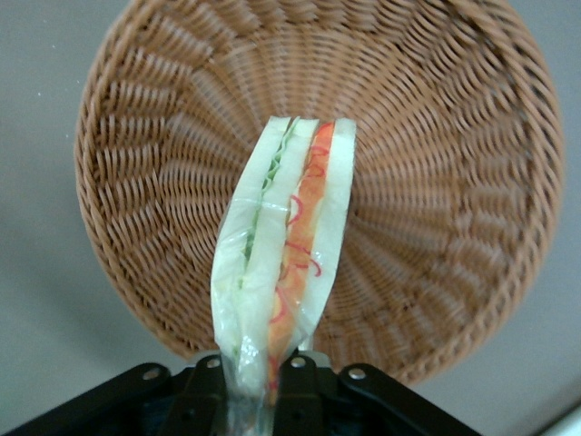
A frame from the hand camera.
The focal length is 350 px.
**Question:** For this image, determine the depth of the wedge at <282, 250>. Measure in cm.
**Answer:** about 13.5 centimetres

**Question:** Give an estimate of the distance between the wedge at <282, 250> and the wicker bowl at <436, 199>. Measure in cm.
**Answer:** about 14.8 centimetres

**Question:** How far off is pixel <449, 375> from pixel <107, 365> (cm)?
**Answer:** about 31.5 centimetres

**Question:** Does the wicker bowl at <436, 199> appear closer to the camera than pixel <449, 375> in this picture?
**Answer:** yes

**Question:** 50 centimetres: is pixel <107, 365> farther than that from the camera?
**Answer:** no

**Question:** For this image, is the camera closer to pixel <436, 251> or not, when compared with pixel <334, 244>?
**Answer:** no

